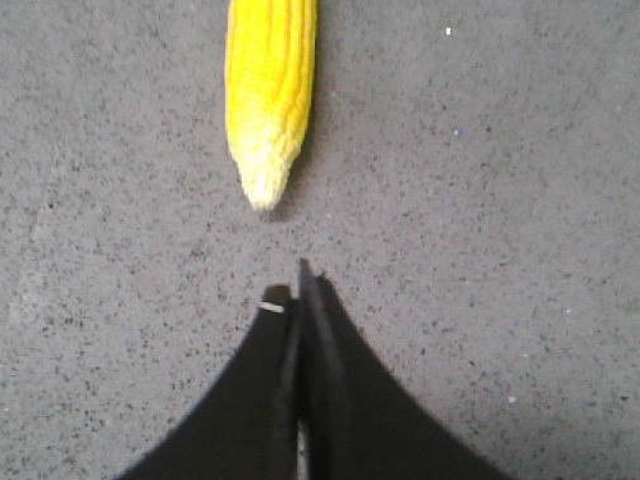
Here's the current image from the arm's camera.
Query: Is the corn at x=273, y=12 less than 20 inches from the gripper's fingertips? Yes or no?
Result: Yes.
